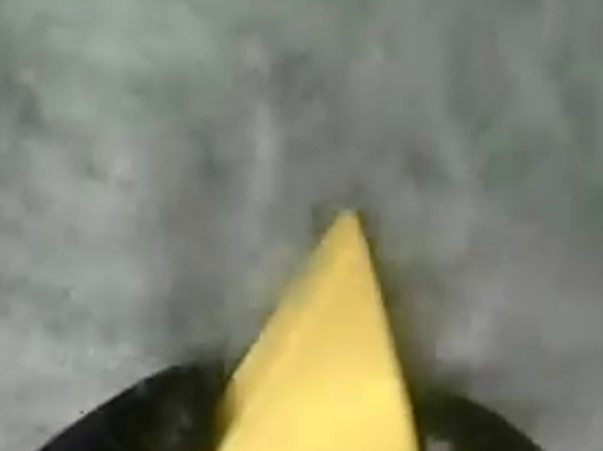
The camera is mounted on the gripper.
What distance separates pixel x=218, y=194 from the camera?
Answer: It's roughly 109 mm from the lens.
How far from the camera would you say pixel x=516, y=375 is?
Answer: 119 mm or so.
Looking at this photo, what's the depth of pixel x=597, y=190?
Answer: Estimated at 107 mm.
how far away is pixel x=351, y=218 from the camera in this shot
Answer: The depth is 110 mm.
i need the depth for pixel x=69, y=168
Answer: Maybe 108 mm.
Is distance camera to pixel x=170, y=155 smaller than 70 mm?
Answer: no
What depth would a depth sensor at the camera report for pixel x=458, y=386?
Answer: 118 mm or so.
